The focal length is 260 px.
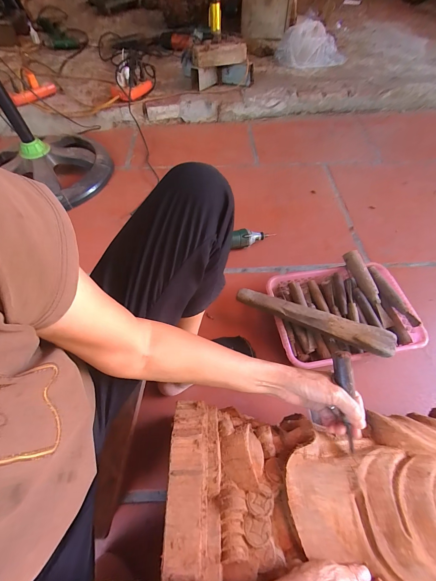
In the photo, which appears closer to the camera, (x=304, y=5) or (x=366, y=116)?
(x=366, y=116)

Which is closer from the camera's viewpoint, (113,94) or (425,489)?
(425,489)

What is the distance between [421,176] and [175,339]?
3.869 ft

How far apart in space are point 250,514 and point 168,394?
0.952ft

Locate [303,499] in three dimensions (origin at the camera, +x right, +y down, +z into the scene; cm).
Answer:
(10.8, 26.6, 33.3)

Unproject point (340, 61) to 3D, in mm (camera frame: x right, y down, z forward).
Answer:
(674, -1262, 1437)

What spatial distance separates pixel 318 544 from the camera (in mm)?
313

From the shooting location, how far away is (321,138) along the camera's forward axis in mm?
1176

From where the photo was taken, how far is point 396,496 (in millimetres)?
346

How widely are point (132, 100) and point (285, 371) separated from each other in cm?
128.4

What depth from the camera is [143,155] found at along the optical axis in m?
1.104

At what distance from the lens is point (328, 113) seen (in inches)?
48.15

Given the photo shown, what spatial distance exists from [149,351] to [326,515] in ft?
0.997

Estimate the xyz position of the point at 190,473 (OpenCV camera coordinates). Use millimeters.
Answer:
(-35, 231, 329)

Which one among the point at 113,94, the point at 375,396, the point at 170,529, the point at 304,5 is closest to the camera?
the point at 170,529

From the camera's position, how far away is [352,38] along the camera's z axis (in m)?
1.715

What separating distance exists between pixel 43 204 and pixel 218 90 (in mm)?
1309

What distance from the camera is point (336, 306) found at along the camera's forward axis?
621 millimetres

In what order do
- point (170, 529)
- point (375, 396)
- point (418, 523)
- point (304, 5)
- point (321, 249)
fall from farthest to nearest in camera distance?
point (304, 5) > point (321, 249) > point (375, 396) > point (418, 523) > point (170, 529)

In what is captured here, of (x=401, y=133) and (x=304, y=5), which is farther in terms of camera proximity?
(x=304, y=5)

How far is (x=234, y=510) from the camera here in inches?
12.57

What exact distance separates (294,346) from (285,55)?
1573mm

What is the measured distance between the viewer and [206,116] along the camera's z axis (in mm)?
1201
